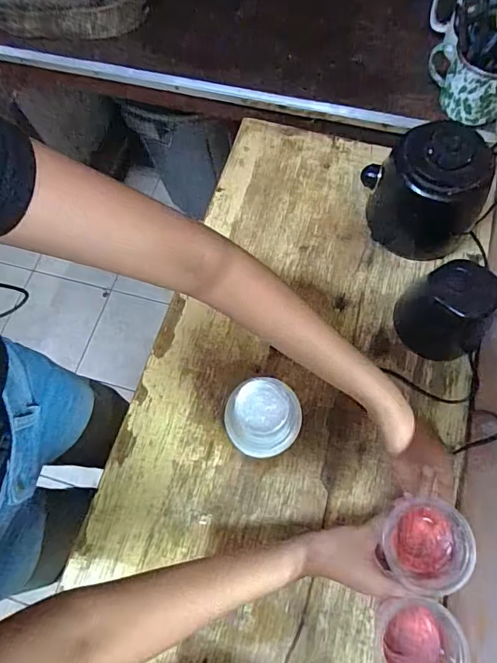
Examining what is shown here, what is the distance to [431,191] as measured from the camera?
546 millimetres

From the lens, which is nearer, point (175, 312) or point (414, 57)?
point (175, 312)

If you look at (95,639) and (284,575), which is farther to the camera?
(284,575)

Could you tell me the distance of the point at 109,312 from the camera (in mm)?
1457

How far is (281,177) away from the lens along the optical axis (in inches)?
28.70

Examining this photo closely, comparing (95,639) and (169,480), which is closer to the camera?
(95,639)

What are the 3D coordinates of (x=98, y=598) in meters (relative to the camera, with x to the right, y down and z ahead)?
(-0.123, 0.219, 0.395)

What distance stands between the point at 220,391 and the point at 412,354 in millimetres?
275

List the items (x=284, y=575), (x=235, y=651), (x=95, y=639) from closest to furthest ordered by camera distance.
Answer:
(x=95, y=639) → (x=284, y=575) → (x=235, y=651)

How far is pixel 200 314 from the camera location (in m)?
0.666

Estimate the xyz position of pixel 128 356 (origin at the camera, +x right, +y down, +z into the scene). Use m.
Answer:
(-0.368, 0.072, 1.410)

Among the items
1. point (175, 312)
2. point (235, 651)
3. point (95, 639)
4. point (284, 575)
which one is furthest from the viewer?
point (175, 312)

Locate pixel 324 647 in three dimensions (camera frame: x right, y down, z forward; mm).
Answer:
(87, 357, 539)

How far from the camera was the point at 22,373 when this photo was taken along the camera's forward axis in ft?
1.773

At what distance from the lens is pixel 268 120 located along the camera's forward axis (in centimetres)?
76.5

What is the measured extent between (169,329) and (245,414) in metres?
0.249

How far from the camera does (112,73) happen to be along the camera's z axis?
0.776 metres

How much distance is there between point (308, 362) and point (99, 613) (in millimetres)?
264

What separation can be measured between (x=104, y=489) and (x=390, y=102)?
753 millimetres

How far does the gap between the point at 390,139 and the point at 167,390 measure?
21.11 inches

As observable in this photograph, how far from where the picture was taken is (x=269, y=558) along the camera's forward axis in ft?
1.455

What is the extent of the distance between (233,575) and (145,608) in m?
0.079

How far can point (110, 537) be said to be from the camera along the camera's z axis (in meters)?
0.588
